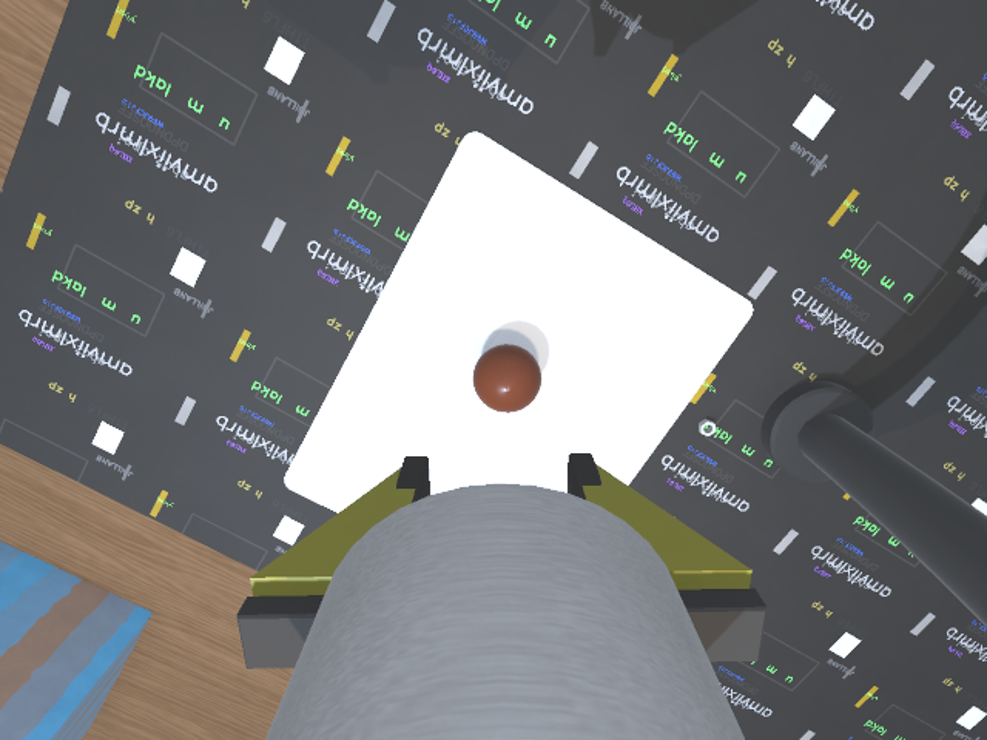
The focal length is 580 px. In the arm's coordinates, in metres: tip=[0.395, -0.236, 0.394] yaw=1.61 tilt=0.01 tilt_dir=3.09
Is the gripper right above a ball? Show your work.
Ball: at (506, 378)
Spot straight below the gripper: (494, 288)
Gap right in the image ~ 0.009 m
Gap up in the image ~ -0.061 m
Image right, in the arm's axes = (cos(yaw), sin(yaw)) = (cos(1.61), sin(1.61)) = (-0.039, 0.999)
Image up, in the arm's axes = (-sin(yaw), cos(yaw)) = (-0.999, -0.039)
Move = gap right * image right + gap up * image up = 0.009 * (-0.039, 0.999) + (-0.061) * (-0.999, -0.039) = (0.061, 0.011) m
Target = tip + move = (0.395, -0.236) + (0.061, 0.011) = (0.456, -0.225) m
Distance to move = sqrt(0.061**2 + 0.011**2) = 0.062 m
Lined up (within 0.02 m)? 0.062 >= 0.02, so no
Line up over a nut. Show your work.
Nut: at (710, 430)
Spot straight below the gripper: (494, 288)
Gap right in the image ~ 0.191 m
Gap up in the image ~ -0.132 m
Image right, in the arm's axes = (cos(yaw), sin(yaw)) = (cos(1.61), sin(1.61)) = (-0.039, 0.999)
Image up, in the arm's axes = (-sin(yaw), cos(yaw)) = (-0.999, -0.039)
Move = gap right * image right + gap up * image up = 0.191 * (-0.039, 0.999) + (-0.132) * (-0.999, -0.039) = (0.124, 0.196) m
Target = tip + move = (0.395, -0.236) + (0.124, 0.196) = (0.519, -0.040) m
Distance to move = sqrt(0.124**2 + 0.196**2) = 0.232 m
Lined up to begin with (within 0.02 m)? 0.232 >= 0.02, so no
